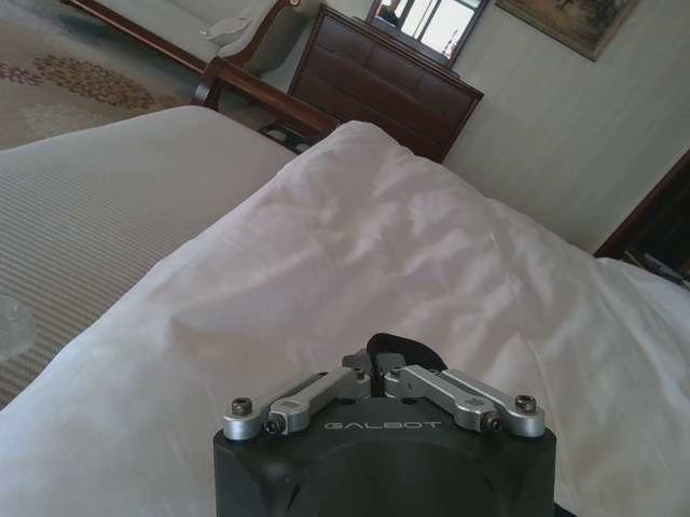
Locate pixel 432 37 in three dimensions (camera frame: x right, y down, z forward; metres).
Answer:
(0.599, -1.556, 2.904)

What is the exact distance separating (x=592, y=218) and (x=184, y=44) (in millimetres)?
3138

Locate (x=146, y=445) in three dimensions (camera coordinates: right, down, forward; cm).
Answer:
(-11.3, 10.3, 24.0)

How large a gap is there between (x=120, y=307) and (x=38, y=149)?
0.64 m

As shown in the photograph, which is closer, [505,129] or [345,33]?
[345,33]

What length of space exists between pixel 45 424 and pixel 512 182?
3455 millimetres

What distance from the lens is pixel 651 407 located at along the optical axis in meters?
0.67

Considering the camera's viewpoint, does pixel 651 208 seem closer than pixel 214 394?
No

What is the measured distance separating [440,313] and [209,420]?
0.39 meters

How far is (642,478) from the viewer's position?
0.50 meters

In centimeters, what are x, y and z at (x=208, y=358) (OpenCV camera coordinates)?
(-10.2, 7.0, 31.6)

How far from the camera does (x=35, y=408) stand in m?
0.24

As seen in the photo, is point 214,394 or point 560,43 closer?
point 214,394

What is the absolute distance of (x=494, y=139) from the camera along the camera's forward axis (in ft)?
10.38

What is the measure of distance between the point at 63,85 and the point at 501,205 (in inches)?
81.64

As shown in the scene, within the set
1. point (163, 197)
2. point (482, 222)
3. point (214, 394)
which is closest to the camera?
point (214, 394)

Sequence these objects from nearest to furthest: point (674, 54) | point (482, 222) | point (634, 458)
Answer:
point (634, 458), point (482, 222), point (674, 54)

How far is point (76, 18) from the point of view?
2886mm

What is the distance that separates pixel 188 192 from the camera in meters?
0.91

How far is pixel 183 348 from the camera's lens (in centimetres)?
30.8

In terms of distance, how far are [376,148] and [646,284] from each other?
989 mm

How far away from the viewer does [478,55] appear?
2.94 m

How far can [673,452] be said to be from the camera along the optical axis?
0.58 meters
